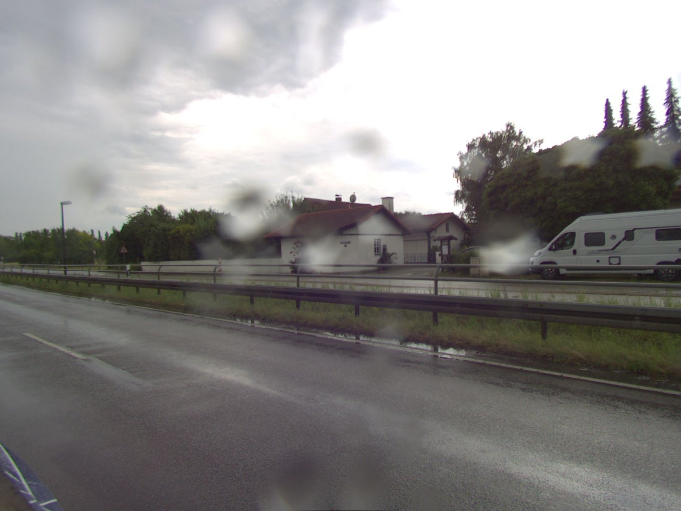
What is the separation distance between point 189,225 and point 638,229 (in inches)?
1533

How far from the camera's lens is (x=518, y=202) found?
21.1 m

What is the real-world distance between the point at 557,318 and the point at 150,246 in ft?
133

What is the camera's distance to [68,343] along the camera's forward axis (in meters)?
7.90

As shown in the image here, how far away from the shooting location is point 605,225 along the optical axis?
16.4 meters

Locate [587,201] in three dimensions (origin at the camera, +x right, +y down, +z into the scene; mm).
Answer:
(11174, -2393, 18973)

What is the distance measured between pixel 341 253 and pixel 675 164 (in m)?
19.4

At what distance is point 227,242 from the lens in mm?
35334

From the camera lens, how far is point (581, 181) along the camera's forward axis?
1911cm

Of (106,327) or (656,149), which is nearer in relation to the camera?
(106,327)

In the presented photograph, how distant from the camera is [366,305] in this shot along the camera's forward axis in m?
8.80

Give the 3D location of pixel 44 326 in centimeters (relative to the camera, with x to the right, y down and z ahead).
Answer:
(-685, 160, 998)

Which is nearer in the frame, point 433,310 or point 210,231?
point 433,310

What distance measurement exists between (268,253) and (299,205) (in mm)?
4955

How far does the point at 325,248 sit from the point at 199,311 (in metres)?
18.0

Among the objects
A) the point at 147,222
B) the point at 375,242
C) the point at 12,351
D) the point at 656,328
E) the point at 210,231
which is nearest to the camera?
the point at 656,328

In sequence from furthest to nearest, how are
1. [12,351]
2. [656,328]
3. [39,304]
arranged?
[39,304] > [12,351] > [656,328]

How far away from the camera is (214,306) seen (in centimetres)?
1261

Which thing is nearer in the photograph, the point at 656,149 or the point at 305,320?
the point at 305,320

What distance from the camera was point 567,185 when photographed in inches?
766

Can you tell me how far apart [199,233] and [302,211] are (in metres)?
9.00

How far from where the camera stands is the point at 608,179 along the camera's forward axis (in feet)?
60.9

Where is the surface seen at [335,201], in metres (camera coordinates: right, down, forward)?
(-0.57, -6.10, 49.10)
